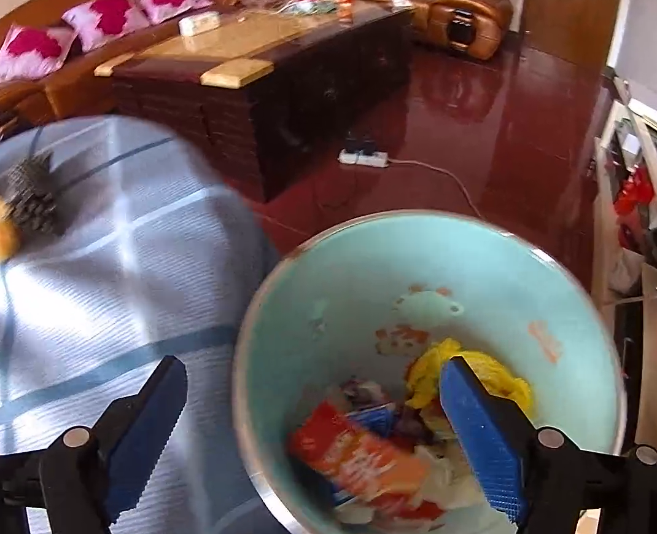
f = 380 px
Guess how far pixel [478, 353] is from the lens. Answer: 273 mm, roughly.
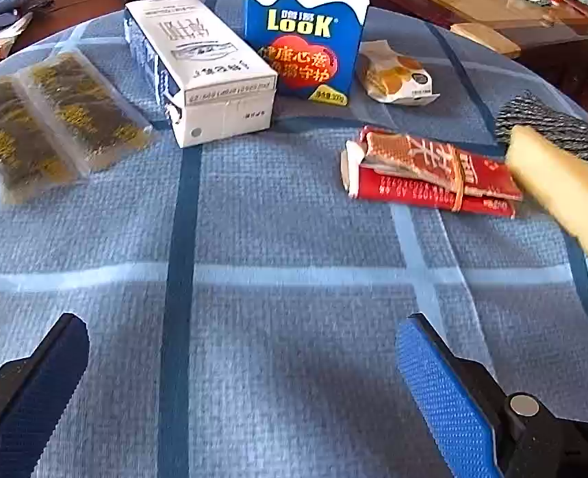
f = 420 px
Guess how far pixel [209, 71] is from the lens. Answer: 201 mm, roughly.
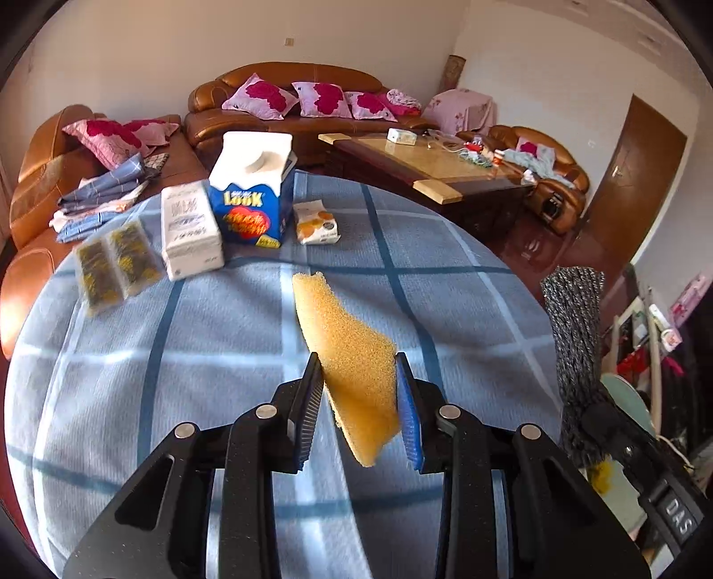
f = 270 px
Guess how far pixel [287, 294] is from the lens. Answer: 227 mm, roughly.
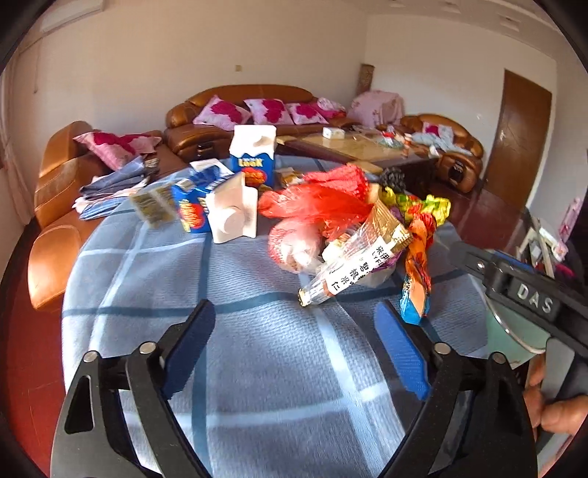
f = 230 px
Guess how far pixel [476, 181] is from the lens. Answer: 2000 mm, roughly.
